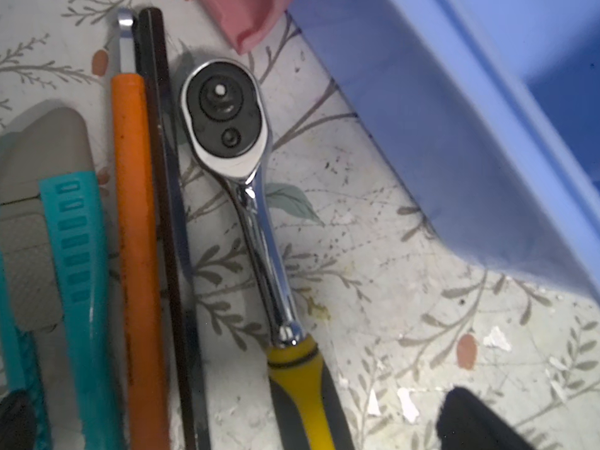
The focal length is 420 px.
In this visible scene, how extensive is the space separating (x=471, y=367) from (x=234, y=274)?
0.278ft

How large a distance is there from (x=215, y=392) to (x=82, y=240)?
0.062 metres

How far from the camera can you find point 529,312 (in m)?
0.163

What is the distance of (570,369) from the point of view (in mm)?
166

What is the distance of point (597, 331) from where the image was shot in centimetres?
16.8

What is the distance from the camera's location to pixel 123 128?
0.403 feet

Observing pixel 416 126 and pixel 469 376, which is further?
pixel 469 376

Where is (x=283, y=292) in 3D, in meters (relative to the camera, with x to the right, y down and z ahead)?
(-0.006, 0.019, 0.134)

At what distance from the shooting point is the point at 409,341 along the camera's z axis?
15.4 cm

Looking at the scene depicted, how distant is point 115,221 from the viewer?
0.439 feet

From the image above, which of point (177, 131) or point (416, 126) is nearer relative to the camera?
point (416, 126)

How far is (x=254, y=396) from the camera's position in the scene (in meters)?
0.145

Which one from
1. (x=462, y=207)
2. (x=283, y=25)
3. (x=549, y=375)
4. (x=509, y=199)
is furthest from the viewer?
(x=549, y=375)

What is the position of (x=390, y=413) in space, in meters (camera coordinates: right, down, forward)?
(0.028, 0.057, 0.154)

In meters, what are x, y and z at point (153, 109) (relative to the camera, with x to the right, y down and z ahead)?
(-0.047, -0.034, 0.127)

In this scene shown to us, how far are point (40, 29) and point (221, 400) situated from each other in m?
0.129

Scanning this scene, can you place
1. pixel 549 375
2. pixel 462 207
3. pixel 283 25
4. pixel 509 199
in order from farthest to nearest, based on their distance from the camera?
1. pixel 549 375
2. pixel 283 25
3. pixel 462 207
4. pixel 509 199

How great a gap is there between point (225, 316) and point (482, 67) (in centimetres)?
10.1

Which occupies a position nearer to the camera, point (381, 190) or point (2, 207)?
point (2, 207)

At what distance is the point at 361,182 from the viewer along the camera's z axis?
0.491 ft

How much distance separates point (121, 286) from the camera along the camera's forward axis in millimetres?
124

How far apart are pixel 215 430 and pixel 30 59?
129 mm

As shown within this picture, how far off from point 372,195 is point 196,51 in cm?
7.6
